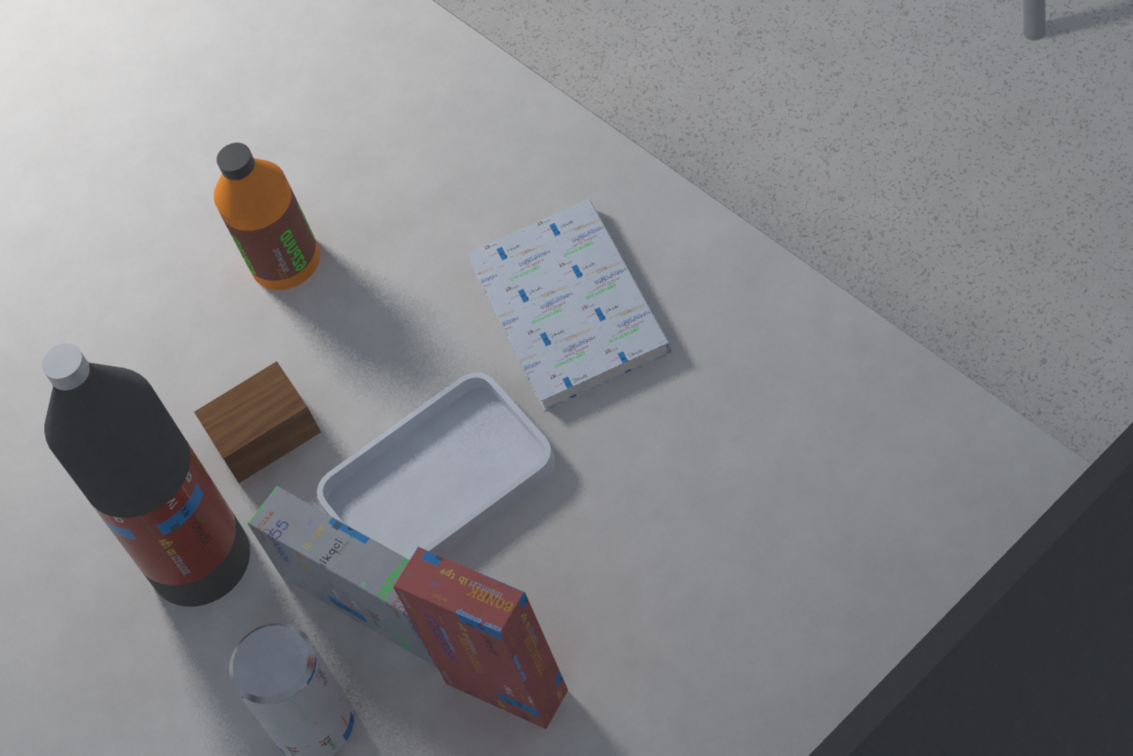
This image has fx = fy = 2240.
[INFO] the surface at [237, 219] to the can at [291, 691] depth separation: 0.3 m
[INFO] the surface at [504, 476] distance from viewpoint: 1.8 m
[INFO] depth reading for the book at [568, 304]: 1.9 m
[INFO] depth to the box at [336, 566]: 1.7 m
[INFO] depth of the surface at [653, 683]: 1.7 m
